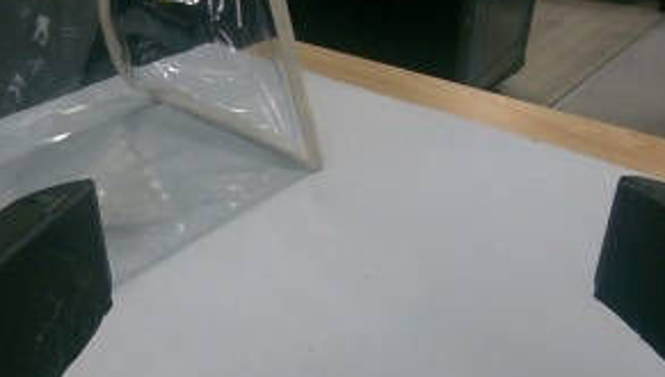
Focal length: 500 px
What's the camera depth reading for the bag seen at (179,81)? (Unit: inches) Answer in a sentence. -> The z-distance from the camera to the bag seen at (179,81) is 16.5 in.
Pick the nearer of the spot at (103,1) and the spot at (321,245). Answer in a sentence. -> In the comparison between the spot at (103,1) and the spot at (321,245), the closer to the camera is the spot at (321,245).
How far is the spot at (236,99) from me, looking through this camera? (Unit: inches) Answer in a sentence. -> Relative to the camera, the spot at (236,99) sits at a depth of 15.3 in.
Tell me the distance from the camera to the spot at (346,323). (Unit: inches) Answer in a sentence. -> Measured from the camera, the spot at (346,323) is 9.8 in away.
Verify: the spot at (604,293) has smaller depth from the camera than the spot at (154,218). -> yes
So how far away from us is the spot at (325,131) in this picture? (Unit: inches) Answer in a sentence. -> The spot at (325,131) sits 16.2 in from the camera.
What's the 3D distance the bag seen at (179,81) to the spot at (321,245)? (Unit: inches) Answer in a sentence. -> The Euclidean distance from the bag seen at (179,81) to the spot at (321,245) measures 8.4 in.
